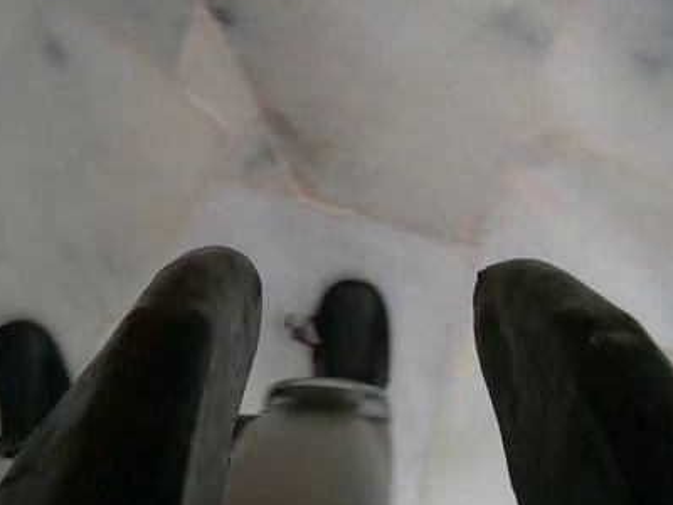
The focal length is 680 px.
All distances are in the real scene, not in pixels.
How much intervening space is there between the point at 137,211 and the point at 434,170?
0.936 feet

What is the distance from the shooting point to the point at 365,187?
2.091ft

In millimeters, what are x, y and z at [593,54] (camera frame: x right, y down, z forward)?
(240, -186, 630)

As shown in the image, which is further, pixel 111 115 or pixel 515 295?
pixel 111 115

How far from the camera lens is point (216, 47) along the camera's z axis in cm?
63.4

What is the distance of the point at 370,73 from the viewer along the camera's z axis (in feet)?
2.077

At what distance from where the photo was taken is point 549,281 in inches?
3.46

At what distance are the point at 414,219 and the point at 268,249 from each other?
141 mm

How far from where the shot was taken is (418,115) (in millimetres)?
634

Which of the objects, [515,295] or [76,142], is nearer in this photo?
[515,295]

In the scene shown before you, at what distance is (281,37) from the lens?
63.3 cm

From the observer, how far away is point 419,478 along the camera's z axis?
647mm

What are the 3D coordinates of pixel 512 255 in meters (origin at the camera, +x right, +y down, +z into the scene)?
(0.164, 0.002, 0.638)

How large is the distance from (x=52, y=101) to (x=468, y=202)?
0.407 meters

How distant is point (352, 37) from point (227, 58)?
0.119 m

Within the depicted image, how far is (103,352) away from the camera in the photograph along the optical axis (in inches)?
2.86

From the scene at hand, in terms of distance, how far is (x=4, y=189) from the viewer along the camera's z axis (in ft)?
2.117

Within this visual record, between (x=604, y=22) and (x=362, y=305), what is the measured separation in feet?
1.150

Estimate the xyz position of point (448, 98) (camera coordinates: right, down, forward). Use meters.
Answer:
(0.104, -0.145, 0.633)

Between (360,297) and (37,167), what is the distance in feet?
1.091

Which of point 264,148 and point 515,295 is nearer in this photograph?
point 515,295
